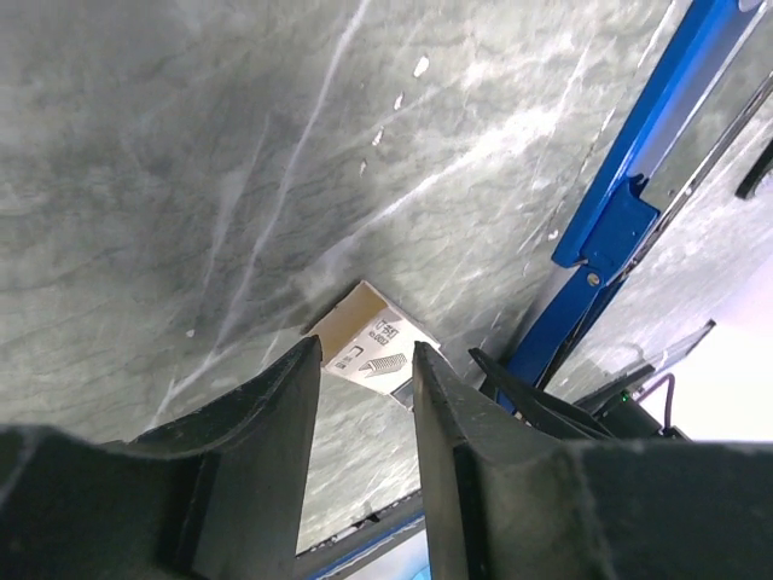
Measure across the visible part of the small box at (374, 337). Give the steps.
Actual size ≈ 3.1 cm
Endpoints: (340, 376), (400, 309)
Size in the image = √((400 − 340)² + (376 − 309)²) = 90 px
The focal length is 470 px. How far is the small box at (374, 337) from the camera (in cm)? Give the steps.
Distance from the camera = focal length × actual size ÷ size in the image = 470 × 3.1 ÷ 90 = 16.2 cm
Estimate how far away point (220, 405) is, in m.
0.091
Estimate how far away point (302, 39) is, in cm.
9.7
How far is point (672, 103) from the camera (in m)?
0.185
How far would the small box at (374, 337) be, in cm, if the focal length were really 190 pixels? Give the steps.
Distance from the camera = focal length × actual size ÷ size in the image = 190 × 3.1 ÷ 90 = 6.5 cm
